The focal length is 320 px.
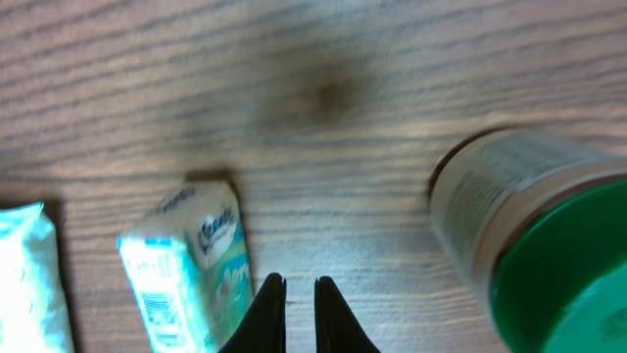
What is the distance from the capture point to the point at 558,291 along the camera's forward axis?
0.072 metres

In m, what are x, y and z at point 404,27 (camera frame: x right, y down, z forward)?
(0.037, -0.058, 0.124)

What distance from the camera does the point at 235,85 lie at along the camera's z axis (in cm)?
13.4

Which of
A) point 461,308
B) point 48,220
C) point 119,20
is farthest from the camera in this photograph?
point 461,308

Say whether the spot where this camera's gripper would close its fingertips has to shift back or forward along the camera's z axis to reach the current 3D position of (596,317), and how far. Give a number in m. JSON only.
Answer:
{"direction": "back", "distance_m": 0.025}

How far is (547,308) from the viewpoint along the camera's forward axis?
0.073 meters

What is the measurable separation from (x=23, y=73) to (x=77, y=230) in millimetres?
77

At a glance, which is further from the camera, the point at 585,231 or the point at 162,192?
the point at 162,192

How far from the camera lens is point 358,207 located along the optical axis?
0.151 metres

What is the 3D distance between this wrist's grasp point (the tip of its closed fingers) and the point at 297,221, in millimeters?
62

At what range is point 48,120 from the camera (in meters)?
0.141

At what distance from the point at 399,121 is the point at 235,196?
82 millimetres

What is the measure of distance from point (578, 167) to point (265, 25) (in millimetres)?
116

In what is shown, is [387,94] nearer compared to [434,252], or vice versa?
[387,94]

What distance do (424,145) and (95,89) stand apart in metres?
0.146

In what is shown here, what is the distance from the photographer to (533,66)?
128 millimetres

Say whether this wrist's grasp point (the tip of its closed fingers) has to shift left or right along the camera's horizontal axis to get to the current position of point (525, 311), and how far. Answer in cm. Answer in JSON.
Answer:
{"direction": "right", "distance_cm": 5.4}

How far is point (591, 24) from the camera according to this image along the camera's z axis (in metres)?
0.122

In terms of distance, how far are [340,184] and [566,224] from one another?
0.086 metres

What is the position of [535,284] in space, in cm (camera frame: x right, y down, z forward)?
(5.5, 2.7, 7.7)

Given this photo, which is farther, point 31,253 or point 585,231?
point 31,253

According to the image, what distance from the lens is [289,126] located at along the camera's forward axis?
13.9 cm

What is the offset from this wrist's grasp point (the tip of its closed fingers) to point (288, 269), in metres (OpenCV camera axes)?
(-0.011, 0.014, 0.070)

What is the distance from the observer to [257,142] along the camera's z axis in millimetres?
142

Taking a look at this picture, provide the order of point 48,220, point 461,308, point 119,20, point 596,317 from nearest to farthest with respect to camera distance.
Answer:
1. point 596,317
2. point 119,20
3. point 48,220
4. point 461,308

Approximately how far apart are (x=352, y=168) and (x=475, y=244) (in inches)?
2.38

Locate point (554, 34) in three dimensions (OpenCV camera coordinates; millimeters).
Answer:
(96, -55, 124)
